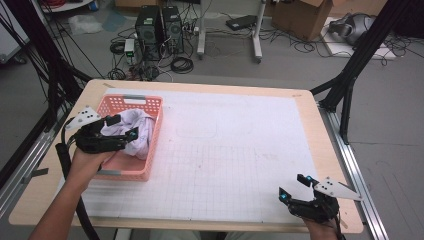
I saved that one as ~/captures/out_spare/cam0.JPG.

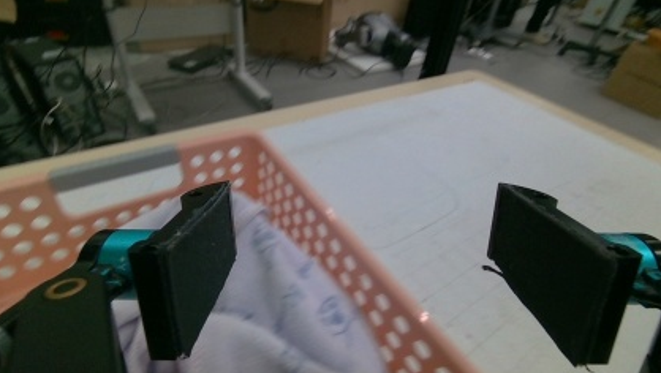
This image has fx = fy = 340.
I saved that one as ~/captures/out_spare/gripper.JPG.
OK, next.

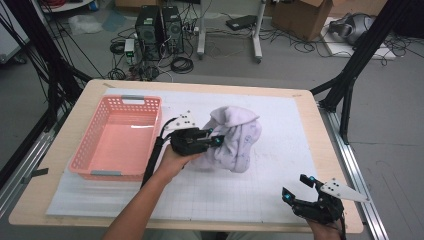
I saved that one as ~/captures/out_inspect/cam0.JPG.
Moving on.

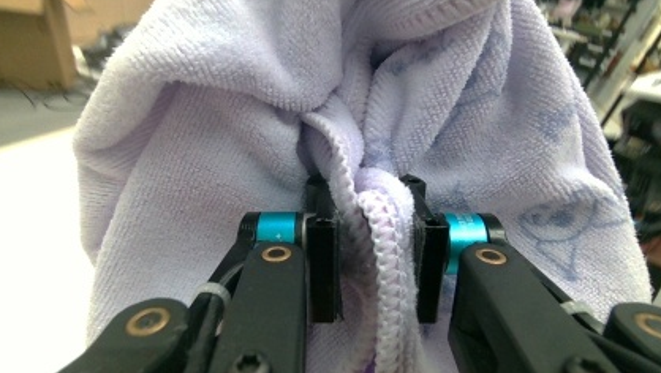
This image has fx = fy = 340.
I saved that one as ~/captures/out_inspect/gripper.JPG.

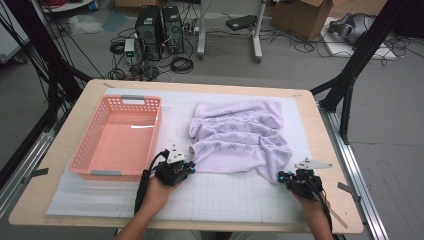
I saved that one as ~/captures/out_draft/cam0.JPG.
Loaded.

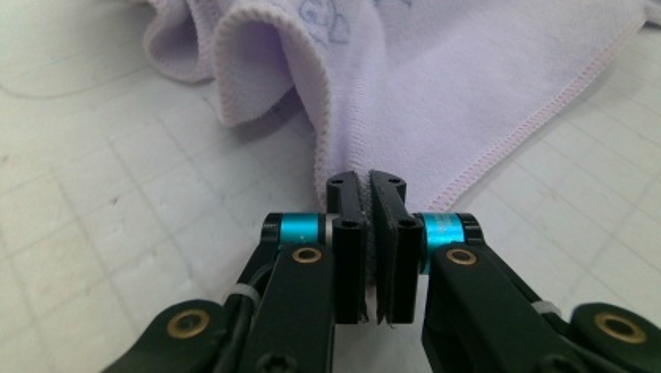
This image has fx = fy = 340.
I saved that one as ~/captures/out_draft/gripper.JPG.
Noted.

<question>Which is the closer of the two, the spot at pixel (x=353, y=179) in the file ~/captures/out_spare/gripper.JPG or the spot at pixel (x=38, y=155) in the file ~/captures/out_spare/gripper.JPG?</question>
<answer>spot at pixel (x=353, y=179) in the file ~/captures/out_spare/gripper.JPG</answer>
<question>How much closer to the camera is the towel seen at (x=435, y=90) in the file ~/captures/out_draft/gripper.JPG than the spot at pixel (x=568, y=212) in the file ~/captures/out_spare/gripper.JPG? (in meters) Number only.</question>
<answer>0.223</answer>
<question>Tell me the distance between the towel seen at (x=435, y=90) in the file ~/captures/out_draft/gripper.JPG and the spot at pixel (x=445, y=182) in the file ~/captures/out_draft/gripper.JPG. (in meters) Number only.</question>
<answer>0.056</answer>
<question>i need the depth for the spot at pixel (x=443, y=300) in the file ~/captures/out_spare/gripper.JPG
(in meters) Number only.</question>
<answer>0.272</answer>
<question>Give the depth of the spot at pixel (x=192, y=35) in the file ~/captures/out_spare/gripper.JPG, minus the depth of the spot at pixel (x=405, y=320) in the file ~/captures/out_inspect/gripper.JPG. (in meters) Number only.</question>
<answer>1.658</answer>
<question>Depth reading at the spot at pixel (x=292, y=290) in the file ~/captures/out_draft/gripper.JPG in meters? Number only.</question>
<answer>0.061</answer>
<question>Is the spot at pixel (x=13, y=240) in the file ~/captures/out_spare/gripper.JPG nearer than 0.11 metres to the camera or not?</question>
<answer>No</answer>
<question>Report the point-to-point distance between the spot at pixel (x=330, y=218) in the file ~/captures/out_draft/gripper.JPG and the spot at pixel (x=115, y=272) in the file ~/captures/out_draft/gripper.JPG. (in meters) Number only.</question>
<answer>0.068</answer>
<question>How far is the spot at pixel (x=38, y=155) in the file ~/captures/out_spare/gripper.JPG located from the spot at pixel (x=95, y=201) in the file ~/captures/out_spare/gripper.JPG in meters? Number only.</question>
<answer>1.303</answer>
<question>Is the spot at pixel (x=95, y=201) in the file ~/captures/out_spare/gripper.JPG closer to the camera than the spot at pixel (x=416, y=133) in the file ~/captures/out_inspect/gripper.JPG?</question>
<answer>No</answer>
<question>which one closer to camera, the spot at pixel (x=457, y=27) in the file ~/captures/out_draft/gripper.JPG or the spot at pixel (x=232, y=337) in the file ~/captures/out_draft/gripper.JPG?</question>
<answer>spot at pixel (x=232, y=337) in the file ~/captures/out_draft/gripper.JPG</answer>
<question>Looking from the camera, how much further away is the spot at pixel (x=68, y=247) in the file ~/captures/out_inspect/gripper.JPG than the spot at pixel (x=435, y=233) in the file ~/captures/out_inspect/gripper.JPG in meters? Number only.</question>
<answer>0.166</answer>
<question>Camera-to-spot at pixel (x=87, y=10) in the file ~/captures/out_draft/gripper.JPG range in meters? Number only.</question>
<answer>0.165</answer>
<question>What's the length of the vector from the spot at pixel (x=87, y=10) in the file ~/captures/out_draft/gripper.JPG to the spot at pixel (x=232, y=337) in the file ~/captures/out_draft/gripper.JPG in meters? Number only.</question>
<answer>0.187</answer>
